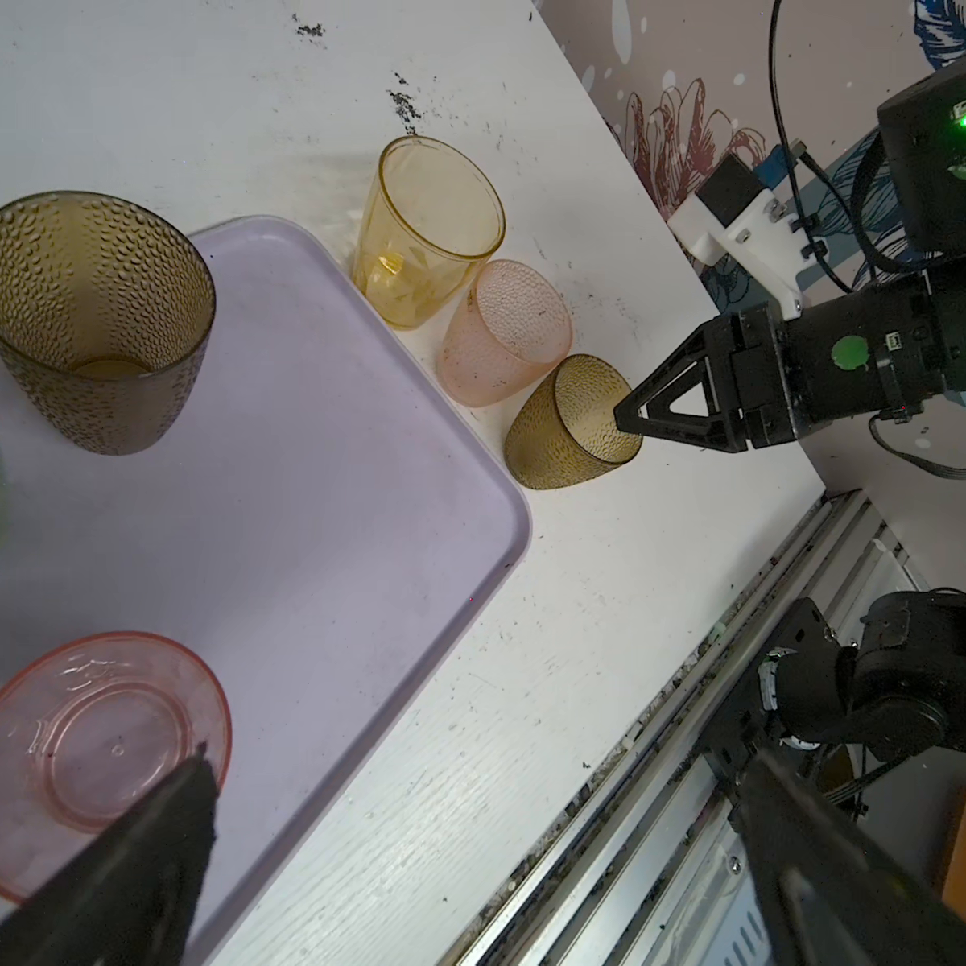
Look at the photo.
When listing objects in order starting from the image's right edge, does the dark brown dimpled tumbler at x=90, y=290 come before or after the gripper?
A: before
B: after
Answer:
B
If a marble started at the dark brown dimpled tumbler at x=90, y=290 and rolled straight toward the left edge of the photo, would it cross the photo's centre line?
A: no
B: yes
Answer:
A
